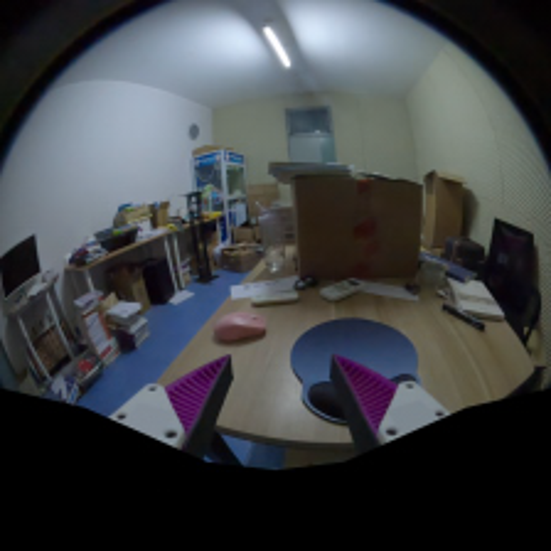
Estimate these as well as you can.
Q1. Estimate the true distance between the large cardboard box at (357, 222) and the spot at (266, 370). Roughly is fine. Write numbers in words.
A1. forty-seven centimetres

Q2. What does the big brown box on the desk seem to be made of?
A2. It seems to be made of cardboard.

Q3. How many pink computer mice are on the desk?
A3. Just one

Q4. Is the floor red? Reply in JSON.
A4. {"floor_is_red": false, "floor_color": "blue"}

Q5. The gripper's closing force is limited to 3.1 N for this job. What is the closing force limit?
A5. 3.1 N

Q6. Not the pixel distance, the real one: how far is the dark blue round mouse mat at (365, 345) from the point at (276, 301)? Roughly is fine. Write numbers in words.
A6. twenty-five centimetres

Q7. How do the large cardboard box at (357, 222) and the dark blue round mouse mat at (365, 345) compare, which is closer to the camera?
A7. the dark blue round mouse mat

